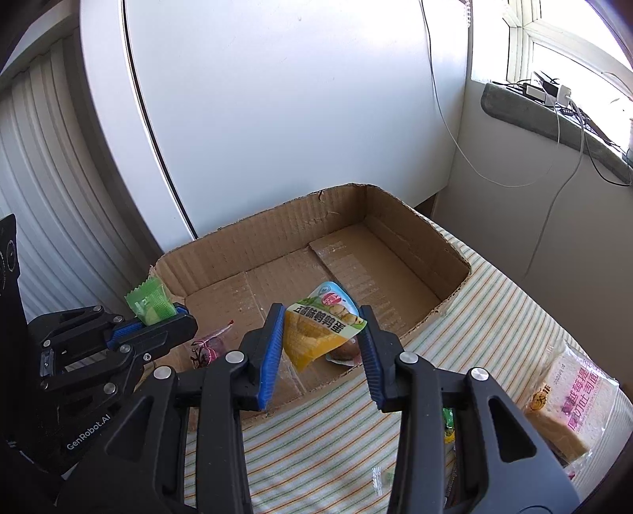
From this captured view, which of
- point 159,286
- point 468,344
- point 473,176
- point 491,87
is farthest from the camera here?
point 473,176

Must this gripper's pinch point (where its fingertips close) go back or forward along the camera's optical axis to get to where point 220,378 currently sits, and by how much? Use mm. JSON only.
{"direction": "back", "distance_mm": 64}

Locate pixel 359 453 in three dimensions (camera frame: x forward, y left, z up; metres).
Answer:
(0.134, -0.031, -0.153)

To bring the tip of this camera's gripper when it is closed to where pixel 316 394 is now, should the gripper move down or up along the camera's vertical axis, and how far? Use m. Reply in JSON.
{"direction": "down", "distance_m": 0.056}

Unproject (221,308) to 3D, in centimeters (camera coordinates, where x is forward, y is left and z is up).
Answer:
(22.8, 9.7, -5.9)

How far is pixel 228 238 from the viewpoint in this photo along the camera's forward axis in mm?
235

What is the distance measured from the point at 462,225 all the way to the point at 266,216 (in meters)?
0.59

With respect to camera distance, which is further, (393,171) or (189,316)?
(393,171)

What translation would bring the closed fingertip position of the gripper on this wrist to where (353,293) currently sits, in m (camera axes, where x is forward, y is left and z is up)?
(0.105, -0.034, -0.005)

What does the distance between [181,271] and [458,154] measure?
2.106 feet

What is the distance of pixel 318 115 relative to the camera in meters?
0.26

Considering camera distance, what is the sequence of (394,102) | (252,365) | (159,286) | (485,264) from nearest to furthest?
(252,365) < (159,286) < (485,264) < (394,102)

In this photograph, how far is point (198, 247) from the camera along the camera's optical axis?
0.728 ft

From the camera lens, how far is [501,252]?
51.1cm

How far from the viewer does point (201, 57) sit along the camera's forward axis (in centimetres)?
14.4

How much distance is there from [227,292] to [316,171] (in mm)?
187

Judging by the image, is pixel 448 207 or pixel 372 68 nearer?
pixel 372 68

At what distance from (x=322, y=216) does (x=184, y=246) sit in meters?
0.15

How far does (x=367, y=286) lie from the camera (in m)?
0.24

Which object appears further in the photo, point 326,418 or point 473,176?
point 473,176

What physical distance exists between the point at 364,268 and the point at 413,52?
1.146ft

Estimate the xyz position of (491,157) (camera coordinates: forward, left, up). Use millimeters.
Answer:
(439, -410, 219)

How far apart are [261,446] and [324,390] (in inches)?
3.07

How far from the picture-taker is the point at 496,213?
48.9 cm

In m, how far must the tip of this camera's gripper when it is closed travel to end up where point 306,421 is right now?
0.10

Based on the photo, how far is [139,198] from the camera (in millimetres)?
178

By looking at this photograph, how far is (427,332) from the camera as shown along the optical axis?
0.667 ft
